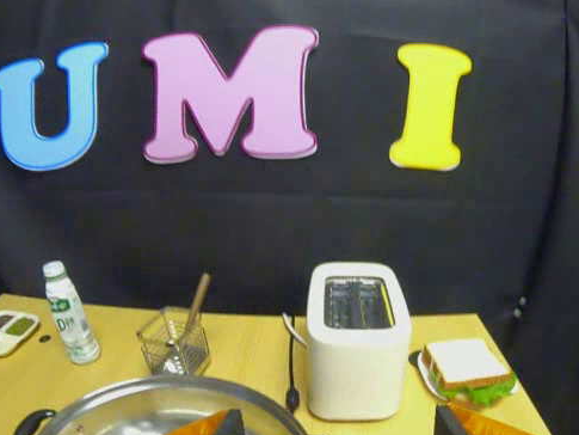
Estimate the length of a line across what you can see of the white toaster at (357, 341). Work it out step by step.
Physical size ≈ 11.9 cm
Edges: (306, 341), (410, 341)
Size in the image = 410 - 306 = 104 px
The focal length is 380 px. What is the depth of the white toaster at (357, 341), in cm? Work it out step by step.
Distance from the camera = focal length * physical size / size in the image = 380 * 11.9 / 104 = 43.5 cm
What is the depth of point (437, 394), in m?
0.50
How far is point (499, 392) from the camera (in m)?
0.47
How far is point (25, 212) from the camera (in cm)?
72.7
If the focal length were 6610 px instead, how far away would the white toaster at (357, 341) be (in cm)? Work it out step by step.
Distance from the camera = focal length * physical size / size in the image = 6610 * 11.9 / 104 = 756.3 cm
